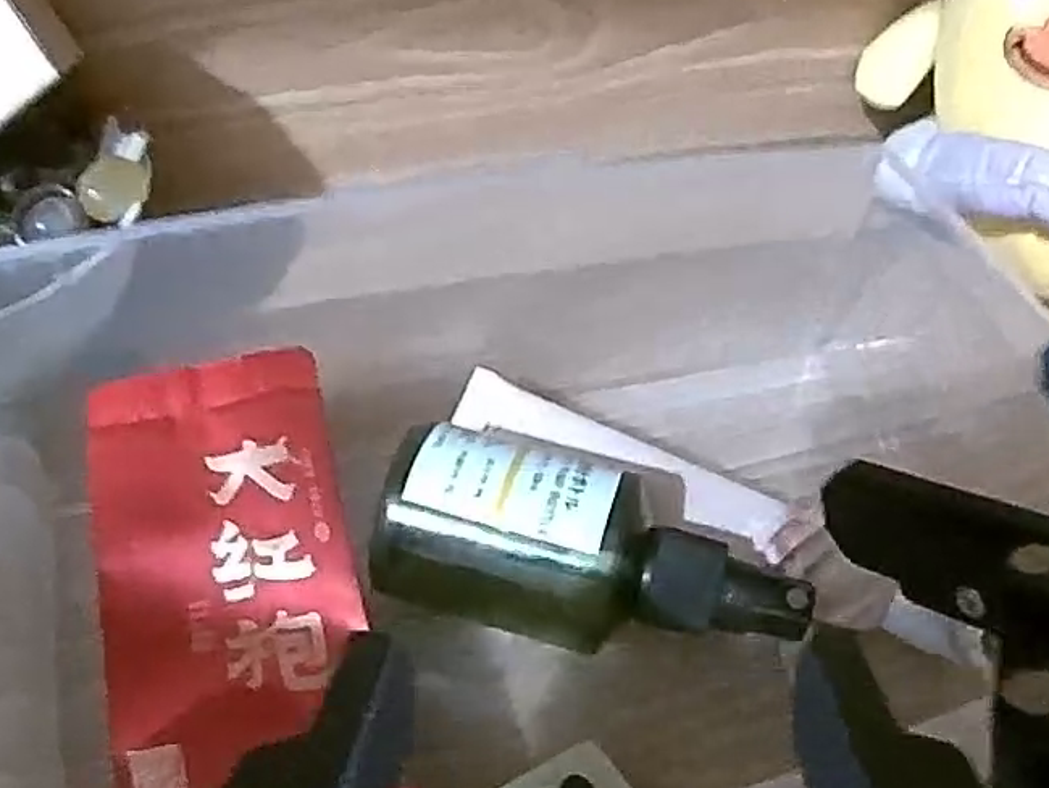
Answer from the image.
> Which way along the image's horizontal axis does the red packet need to go to meet the dark green bottle? Pick left or right.
A: right
B: left
A
> Assess: is the dark green bottle too wide for a finger spread of 5.5 cm?
A: No
B: Yes
A
